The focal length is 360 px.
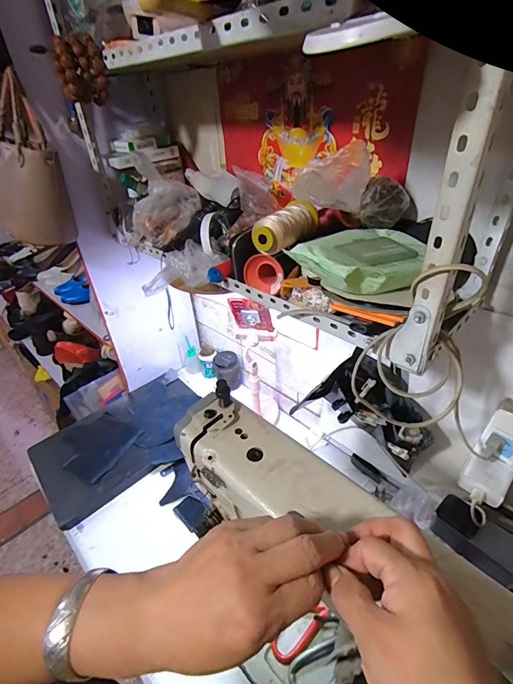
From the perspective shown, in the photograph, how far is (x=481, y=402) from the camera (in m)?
0.55

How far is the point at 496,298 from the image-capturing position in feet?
1.53

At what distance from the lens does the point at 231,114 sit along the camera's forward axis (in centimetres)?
63.5

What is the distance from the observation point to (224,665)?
0.19 meters

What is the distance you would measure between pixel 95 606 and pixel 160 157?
750 millimetres

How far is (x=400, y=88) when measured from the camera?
443 millimetres

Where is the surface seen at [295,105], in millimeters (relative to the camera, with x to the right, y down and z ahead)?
(59, -356, 544)

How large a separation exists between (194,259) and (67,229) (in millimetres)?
281

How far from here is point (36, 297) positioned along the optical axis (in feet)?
4.68

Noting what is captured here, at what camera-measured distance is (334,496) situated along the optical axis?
11.93 inches

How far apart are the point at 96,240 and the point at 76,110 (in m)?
0.24

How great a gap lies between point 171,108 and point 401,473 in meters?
0.87

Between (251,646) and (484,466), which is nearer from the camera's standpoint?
(251,646)

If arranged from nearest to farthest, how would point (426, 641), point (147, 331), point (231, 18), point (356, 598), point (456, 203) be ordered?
point (426, 641) → point (356, 598) → point (456, 203) → point (231, 18) → point (147, 331)

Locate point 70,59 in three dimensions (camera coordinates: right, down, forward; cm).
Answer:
(-26.4, -40.2, 51.3)

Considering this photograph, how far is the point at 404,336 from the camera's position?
0.38m

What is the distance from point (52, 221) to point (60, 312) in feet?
2.48

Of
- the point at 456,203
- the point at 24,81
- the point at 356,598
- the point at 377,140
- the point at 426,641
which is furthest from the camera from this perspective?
the point at 24,81

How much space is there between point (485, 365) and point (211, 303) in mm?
682

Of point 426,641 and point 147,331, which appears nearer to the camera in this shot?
point 426,641

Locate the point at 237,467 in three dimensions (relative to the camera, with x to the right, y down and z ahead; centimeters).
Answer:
(-1.7, 11.7, 33.8)

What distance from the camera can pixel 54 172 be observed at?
1.957 feet

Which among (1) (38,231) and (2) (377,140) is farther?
(1) (38,231)
